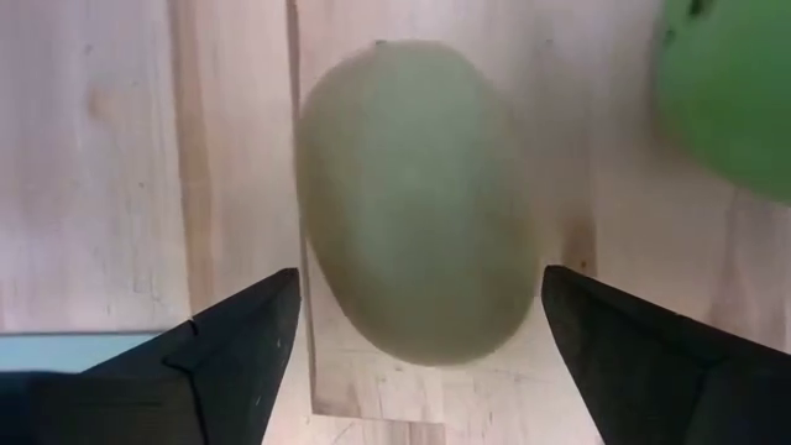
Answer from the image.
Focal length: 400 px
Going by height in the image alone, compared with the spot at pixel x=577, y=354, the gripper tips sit higher.
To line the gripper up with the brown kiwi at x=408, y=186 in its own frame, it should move 0.6 cm to the left and 2.4 cm up.
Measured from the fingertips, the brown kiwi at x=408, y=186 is 3.0 cm away.
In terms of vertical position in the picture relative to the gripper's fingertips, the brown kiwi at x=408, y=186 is further up.
